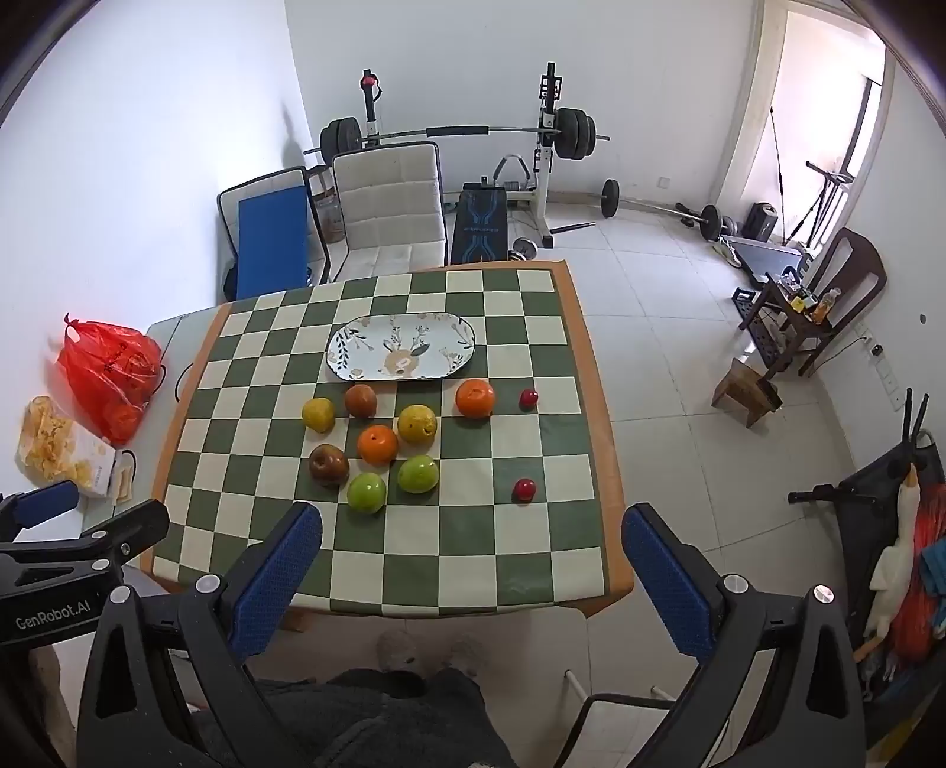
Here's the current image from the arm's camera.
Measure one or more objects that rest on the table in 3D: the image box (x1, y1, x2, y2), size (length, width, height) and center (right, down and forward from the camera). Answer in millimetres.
green apple: [347, 472, 387, 514]; [57, 48, 45]; [-150, 162, 494] mm
green apple: [398, 455, 439, 493]; [53, 49, 43]; [-76, 135, 513] mm
orange fruit: [357, 425, 398, 466]; [57, 52, 46]; [-140, 97, 537] mm
yellow fruit: [398, 405, 437, 444]; [50, 45, 51]; [-82, 69, 552] mm
yellow fruit: [302, 398, 335, 433]; [48, 42, 49]; [-249, 55, 565] mm
orange fruit: [455, 379, 495, 418]; [57, 48, 46]; [3, 31, 579] mm
white floral plate: [326, 312, 475, 381]; [278, 133, 17]; [-135, -69, 665] mm

